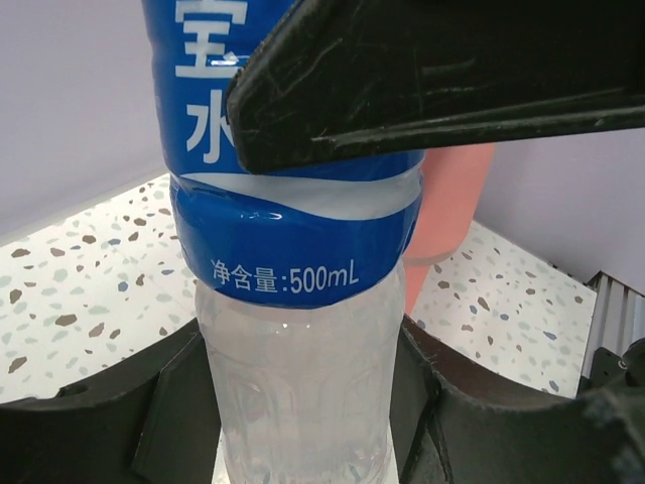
Query: Depth to the spot at (92, 301), please.
Result: Roughly 0.474 m.
Query: Depth to the spot at (568, 309), please.
Result: Roughly 0.650 m.
Query: Depth to the spot at (536, 291), please.
Result: Roughly 0.664 m.
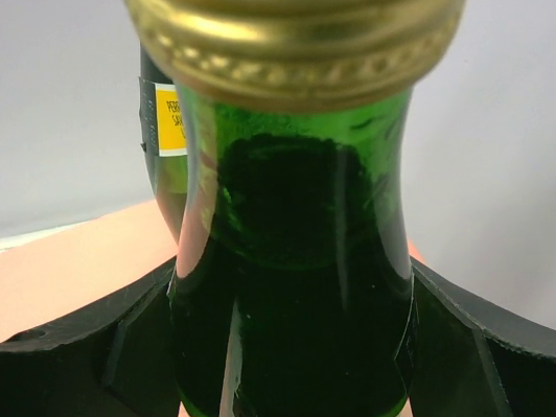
Query: Depth to the spot at (460, 270), please.
Result: Roughly 0.384 m.
Query: Depth to the spot at (257, 344), please.
Result: Roughly 0.090 m.
Query: Depth to the spot at (417, 349), please.
Result: Roughly 0.111 m.
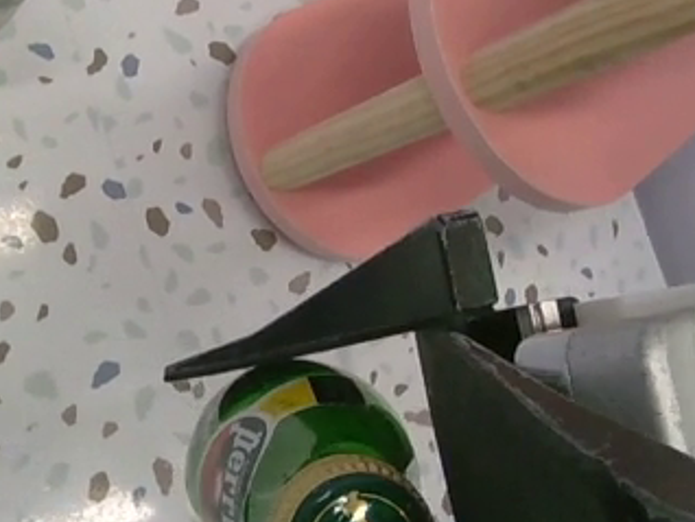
Query: Depth to the spot at (667, 324), please.
Result: Roughly 0.128 m.
Query: Depth to the spot at (309, 84), please.
Result: Roughly 0.555 m.
Query: Depth to the spot at (243, 40), please.
Result: Roughly 0.570 m.
